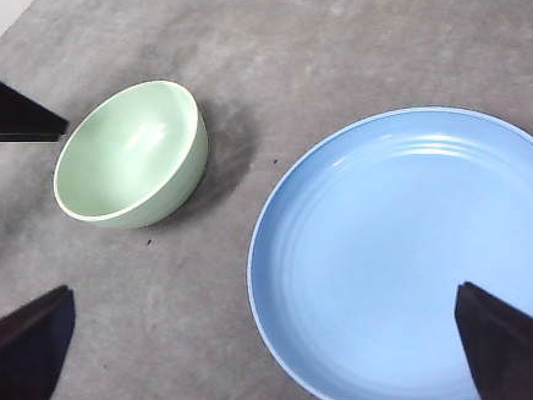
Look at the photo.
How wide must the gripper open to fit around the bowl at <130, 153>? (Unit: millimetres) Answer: Approximately 136 millimeters.
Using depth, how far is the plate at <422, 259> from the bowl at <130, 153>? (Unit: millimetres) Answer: Approximately 288 millimeters.
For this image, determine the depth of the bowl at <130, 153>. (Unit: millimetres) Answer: Approximately 511 millimeters.
